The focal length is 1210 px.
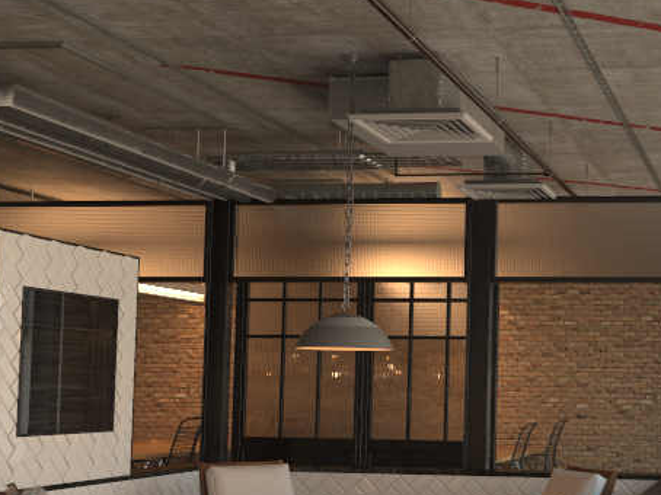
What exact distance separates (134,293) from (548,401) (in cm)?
666

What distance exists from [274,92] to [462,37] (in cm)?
173

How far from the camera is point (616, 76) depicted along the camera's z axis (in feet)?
21.7

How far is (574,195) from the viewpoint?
862 centimetres

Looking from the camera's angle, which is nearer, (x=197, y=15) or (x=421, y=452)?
(x=197, y=15)

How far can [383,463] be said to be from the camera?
9.84 meters

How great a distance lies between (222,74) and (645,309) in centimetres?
709

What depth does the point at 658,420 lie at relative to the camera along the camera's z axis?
12.7m

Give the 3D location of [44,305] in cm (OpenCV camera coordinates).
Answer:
(-143, 31, 679)

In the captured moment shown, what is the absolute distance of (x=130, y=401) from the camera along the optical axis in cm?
755

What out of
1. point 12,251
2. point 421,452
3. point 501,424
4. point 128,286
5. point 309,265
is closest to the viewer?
point 12,251

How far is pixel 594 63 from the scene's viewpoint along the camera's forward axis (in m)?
6.37

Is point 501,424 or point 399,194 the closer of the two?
point 399,194

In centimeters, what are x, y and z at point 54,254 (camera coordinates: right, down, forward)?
(-139, 5, 687)

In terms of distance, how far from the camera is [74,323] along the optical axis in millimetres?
7043

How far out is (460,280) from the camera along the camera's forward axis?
28.5 feet

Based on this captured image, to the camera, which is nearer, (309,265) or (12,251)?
(12,251)

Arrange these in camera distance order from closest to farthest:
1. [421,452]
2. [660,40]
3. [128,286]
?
[660,40] < [128,286] < [421,452]

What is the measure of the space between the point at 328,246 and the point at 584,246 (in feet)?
6.21

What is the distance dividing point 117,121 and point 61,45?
1.88 metres

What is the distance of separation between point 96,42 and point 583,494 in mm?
3503

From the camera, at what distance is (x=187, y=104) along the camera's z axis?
7.98 meters

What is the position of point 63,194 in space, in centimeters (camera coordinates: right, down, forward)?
(-237, -47, 1209)
